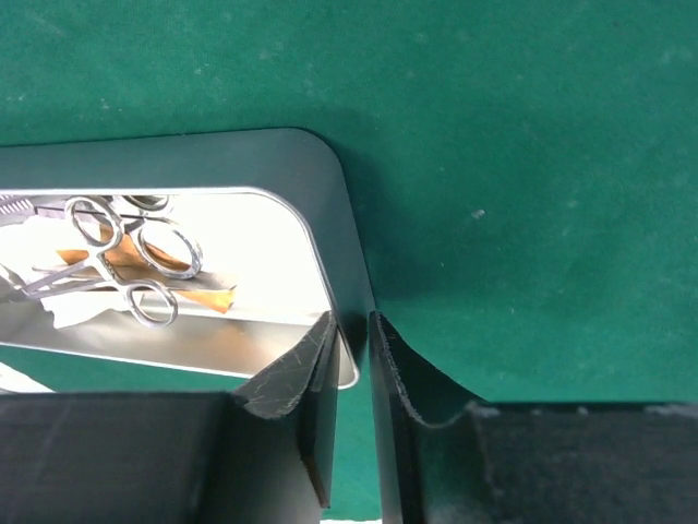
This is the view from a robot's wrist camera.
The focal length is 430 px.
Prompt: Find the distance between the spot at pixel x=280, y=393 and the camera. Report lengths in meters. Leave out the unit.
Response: 0.078

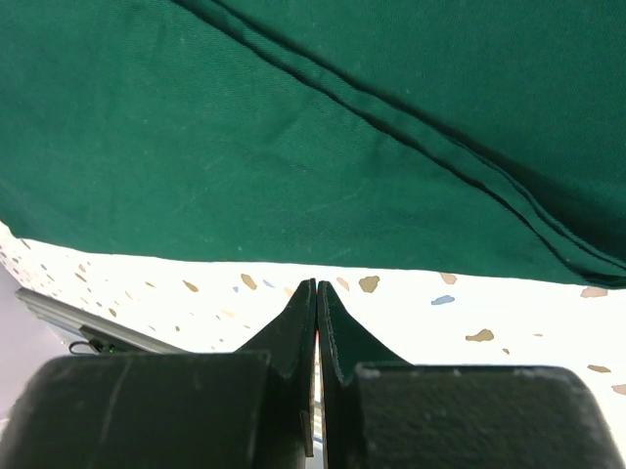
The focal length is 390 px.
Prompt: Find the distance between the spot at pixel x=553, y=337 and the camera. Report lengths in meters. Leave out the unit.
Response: 0.206

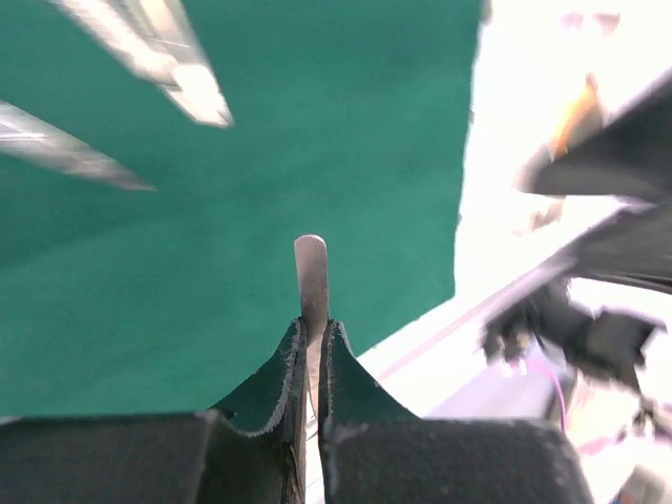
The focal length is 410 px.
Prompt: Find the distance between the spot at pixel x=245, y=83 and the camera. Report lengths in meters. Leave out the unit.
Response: 0.190

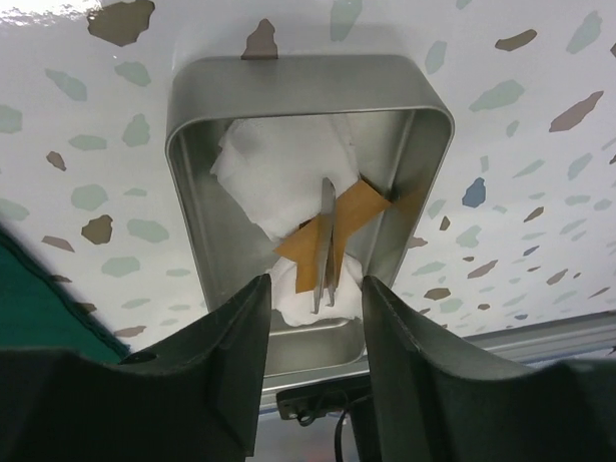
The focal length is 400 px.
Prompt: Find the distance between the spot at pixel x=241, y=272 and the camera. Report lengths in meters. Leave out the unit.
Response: 0.212

